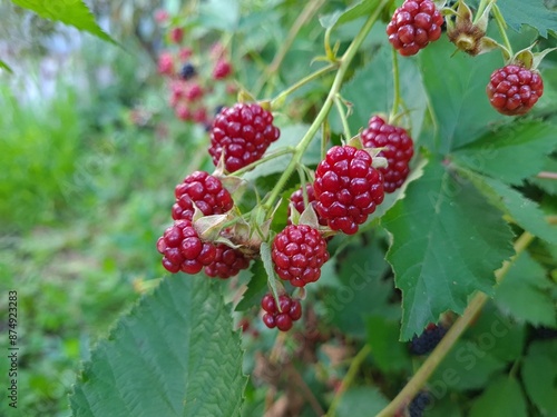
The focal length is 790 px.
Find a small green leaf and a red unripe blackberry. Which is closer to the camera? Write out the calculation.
Small green leaf: pixel (443, 245), depth: about 21.1 cm
Red unripe blackberry: pixel (347, 188), depth: about 18.6 cm
Comparison: 18.6 < 21.1
Answer: red unripe blackberry
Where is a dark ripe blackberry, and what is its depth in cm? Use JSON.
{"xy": [427, 339], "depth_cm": 24.6}
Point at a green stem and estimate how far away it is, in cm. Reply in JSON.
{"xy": [396, 85], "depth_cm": 21.8}
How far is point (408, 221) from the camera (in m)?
0.212
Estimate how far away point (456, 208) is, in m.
0.219
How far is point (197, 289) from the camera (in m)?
0.219
